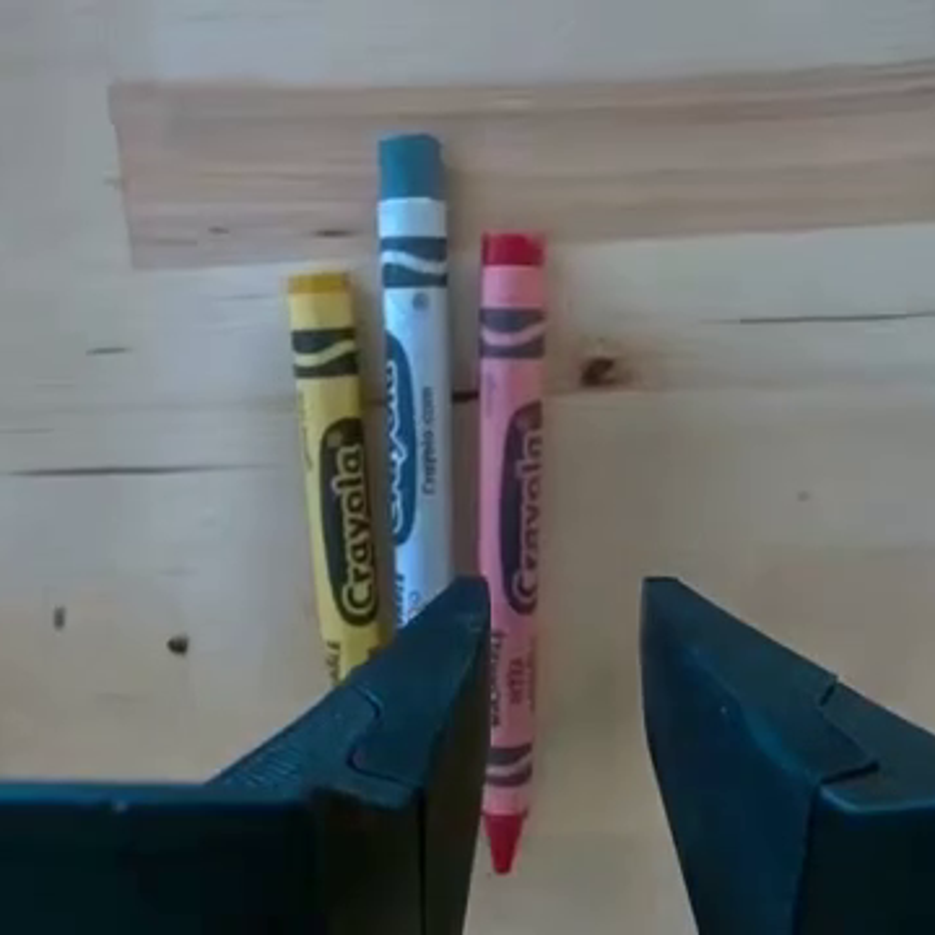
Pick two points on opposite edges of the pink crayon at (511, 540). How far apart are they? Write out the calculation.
Real size ≈ 9.2 cm
Endpoints: (511, 235), (511, 868)
Size in pixels = 868 - 235 = 633 px
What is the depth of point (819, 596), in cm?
11.7
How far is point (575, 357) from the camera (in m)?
0.113
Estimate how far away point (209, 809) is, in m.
0.034
